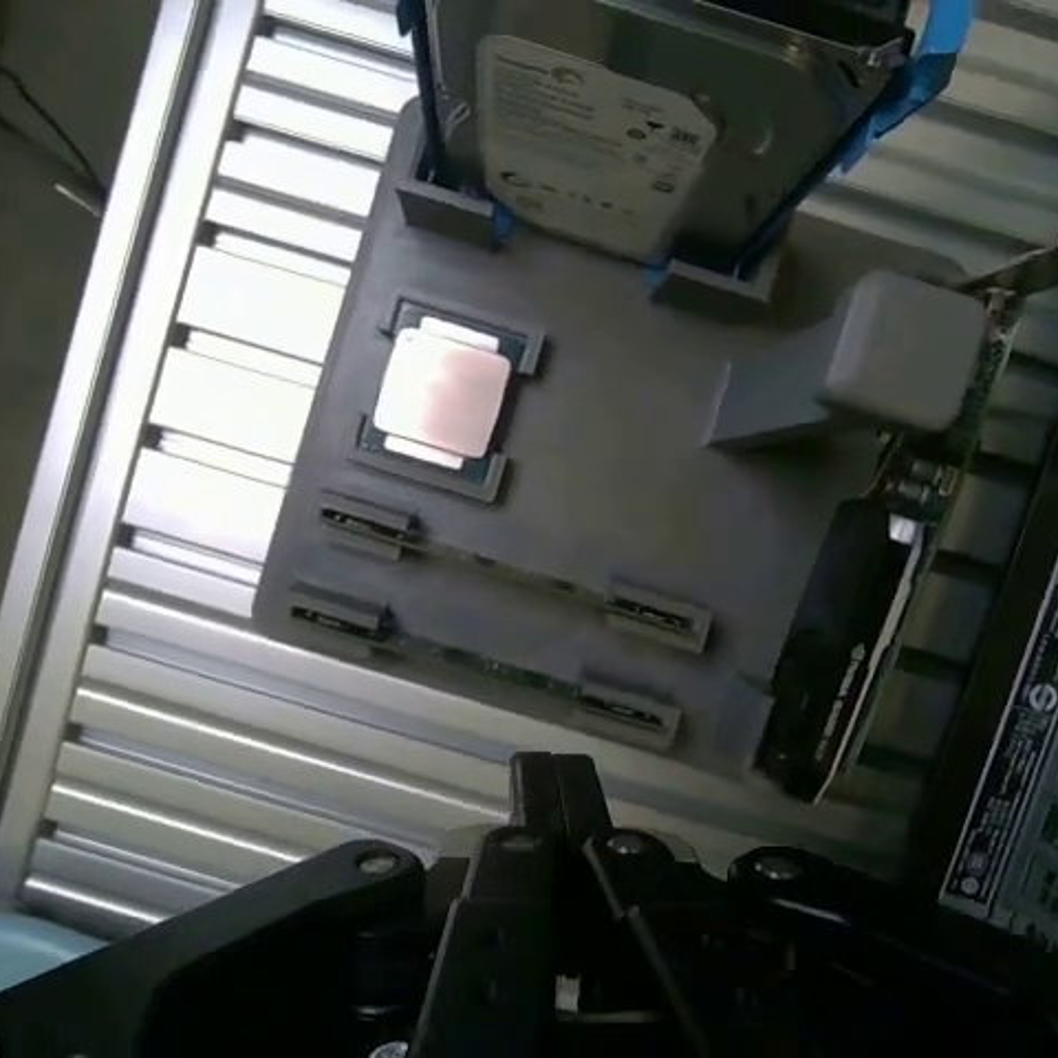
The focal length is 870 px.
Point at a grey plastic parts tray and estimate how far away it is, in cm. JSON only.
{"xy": [609, 563], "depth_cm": 32.1}
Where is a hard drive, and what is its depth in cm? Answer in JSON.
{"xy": [649, 131], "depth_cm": 21.6}
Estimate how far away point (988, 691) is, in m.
0.31
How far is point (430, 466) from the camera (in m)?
0.31
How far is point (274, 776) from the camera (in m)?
0.34
